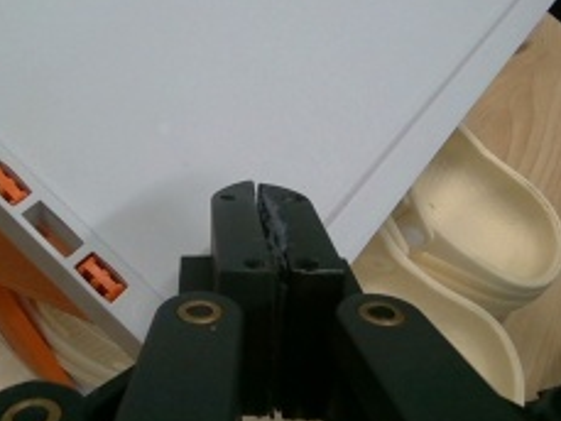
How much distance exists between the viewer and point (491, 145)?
1.381 ft

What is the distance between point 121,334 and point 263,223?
0.110 ft

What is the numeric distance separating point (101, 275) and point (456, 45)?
0.127m

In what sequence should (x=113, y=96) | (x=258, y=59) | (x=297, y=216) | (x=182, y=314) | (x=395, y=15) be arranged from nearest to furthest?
(x=182, y=314)
(x=297, y=216)
(x=113, y=96)
(x=258, y=59)
(x=395, y=15)

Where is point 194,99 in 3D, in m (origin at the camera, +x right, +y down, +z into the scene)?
(-0.020, -0.026, 0.124)

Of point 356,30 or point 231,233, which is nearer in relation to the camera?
point 231,233

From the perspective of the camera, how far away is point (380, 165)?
0.135 metres

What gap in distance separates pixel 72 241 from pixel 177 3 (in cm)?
7.0

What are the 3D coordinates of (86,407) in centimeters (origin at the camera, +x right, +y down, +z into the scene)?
(-2.2, 2.3, 5.8)

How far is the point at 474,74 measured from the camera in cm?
16.4

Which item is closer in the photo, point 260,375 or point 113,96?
point 260,375

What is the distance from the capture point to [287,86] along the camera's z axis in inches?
5.36

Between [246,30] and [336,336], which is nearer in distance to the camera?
[336,336]

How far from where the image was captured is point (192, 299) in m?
0.075

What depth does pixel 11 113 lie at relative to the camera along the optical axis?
10.5 centimetres

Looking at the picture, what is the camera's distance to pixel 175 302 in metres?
0.074

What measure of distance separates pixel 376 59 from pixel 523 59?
15.35 inches

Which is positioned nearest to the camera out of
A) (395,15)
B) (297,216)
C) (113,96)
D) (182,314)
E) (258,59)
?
(182,314)

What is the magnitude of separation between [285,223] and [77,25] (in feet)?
0.241

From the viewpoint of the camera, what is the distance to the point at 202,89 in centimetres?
12.6

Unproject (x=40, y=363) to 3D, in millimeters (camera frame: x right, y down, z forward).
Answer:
(-104, 66, 215)

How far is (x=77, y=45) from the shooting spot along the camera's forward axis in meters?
0.118

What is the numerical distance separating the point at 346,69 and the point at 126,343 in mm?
93
